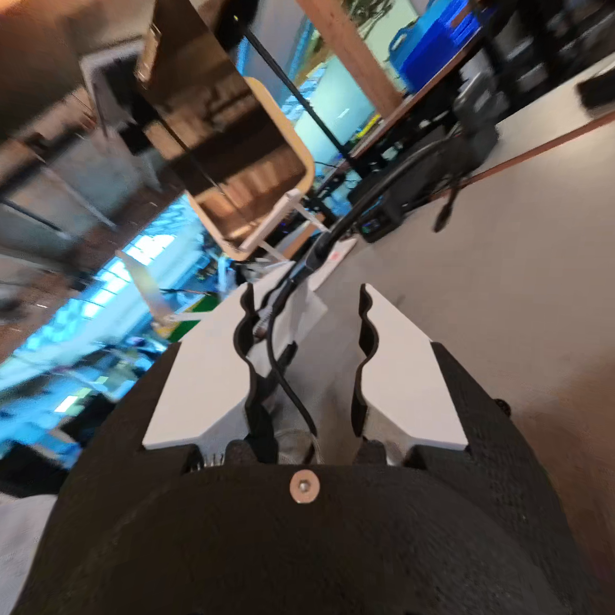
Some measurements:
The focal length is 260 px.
### What's the camera depth reading for the grey table at pixel (466, 266)? Use a full sentence.
Measured from the camera, the grey table at pixel (466, 266) is 24 cm away.

### Compare the depth of point (63, 299) and the small lit display at pixel (376, 223); which is closer to the camera? Use a full sentence.
Weighing point (63, 299) against the small lit display at pixel (376, 223) for camera distance, the nearer is the small lit display at pixel (376, 223).

### How much distance separates the camera from point (199, 301)? Use a full sentence.
As far as I can tell, point (199, 301) is 116 cm from the camera.

### Estimate depth: point (137, 376). Use a full sentence.
Point (137, 376) appears at a camera distance of 469 cm.

### How far is point (555, 143) from where the picture was taken? Use a full sentence.
As far as I can tell, point (555, 143) is 26 cm from the camera.

### The small lit display at pixel (376, 223) to the grey table at pixel (466, 266), how far? Use a full sentence.
The segment joining the small lit display at pixel (376, 223) and the grey table at pixel (466, 266) has a length of 23 cm.

### Next, the distance between point (199, 301) and point (63, 299). Use a full sentence.
In the real scene, point (199, 301) and point (63, 299) are separated by 512 cm, point to point.

### How far back from the lens is point (506, 310)? Use a full sentence.
Seen from the camera, point (506, 310) lies at a depth of 17 cm.

